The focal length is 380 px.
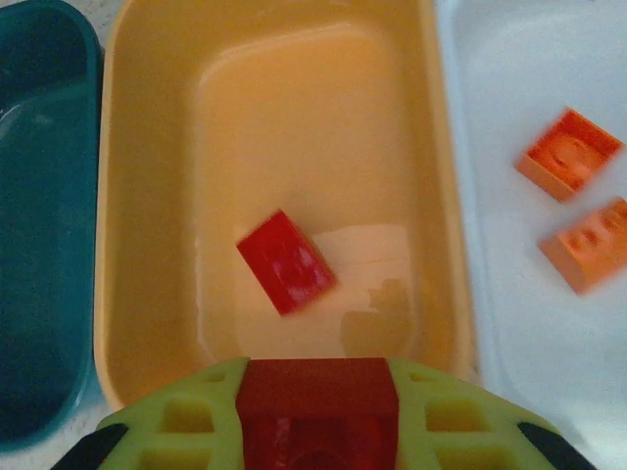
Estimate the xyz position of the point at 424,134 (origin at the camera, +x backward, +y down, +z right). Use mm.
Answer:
(-169, -46, 48)

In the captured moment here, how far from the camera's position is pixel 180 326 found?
0.223m

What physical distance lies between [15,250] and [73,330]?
8.0cm

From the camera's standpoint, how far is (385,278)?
0.208 metres

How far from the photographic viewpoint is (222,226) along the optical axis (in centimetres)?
23.6

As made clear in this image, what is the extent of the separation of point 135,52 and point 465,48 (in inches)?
7.12

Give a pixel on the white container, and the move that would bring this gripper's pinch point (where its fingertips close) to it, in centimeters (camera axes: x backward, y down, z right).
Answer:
[500, 117], offset (-11.2, -10.0, 9.8)

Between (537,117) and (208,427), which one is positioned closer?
(208,427)

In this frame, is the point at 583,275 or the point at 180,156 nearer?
the point at 583,275

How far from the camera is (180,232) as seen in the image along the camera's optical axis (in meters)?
0.232

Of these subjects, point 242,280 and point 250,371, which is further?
point 242,280

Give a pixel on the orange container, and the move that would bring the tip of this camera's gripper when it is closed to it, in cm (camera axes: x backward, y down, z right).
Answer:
[147,196], offset (-11.6, -5.8, -9.3)

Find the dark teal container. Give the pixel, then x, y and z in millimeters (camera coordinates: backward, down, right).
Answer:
(43,245), at (-268, 4, -191)

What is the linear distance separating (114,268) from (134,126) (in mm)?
79

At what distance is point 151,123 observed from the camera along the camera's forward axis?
21.9 cm

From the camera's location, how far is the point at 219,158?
0.242 metres

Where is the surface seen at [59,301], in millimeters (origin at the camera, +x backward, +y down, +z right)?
(-258, 42, -174)

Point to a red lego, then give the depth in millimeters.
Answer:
(318,403), 67 millimeters

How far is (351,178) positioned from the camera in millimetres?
220

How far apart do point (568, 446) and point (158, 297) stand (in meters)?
0.196

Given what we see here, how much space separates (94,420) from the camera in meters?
0.242
